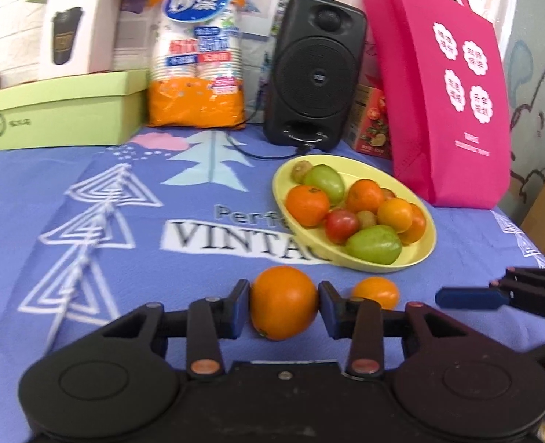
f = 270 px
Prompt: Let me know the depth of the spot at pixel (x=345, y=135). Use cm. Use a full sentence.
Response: The distance between the lens and the spot at pixel (x=345, y=135) is 45.7 centimeters.

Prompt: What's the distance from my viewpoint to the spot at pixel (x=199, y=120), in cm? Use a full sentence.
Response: The spot at pixel (x=199, y=120) sits 36.6 centimeters from the camera.

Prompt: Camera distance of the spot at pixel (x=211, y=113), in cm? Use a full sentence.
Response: In this image, the depth of the spot at pixel (x=211, y=113) is roughly 36.7 centimeters.

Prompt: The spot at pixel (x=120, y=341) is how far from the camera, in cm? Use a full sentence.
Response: The distance from the camera to the spot at pixel (x=120, y=341) is 6.3 centimeters.

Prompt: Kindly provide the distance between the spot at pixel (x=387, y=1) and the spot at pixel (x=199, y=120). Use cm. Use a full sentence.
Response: distance from the spot at pixel (x=387, y=1) to the spot at pixel (x=199, y=120) is roughly 36.2 centimeters

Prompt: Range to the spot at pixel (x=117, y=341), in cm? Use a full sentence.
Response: The z-distance from the camera to the spot at pixel (x=117, y=341) is 6.2 centimeters.

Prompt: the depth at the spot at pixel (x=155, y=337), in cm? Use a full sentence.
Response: In camera coordinates, the spot at pixel (x=155, y=337) has a depth of 7.4 centimeters.

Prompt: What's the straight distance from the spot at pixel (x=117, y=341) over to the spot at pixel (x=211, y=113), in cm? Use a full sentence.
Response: distance from the spot at pixel (x=117, y=341) to the spot at pixel (x=211, y=113) is roughly 36.1 centimeters

